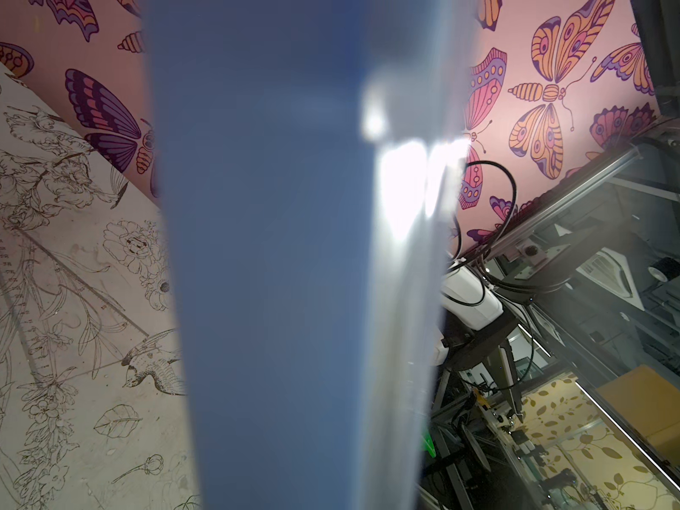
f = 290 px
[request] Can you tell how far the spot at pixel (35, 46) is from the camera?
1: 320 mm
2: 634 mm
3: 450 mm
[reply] 3
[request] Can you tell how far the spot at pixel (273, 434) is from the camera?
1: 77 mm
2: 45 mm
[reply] 1
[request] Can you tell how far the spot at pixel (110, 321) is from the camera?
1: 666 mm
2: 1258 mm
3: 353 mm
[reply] 3
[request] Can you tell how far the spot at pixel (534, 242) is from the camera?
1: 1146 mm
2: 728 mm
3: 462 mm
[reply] 2
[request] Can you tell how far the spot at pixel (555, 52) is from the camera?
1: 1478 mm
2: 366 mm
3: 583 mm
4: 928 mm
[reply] 3
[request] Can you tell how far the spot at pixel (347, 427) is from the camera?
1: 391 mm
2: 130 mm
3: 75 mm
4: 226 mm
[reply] 3
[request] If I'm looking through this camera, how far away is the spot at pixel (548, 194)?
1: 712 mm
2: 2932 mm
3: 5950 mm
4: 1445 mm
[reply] 1
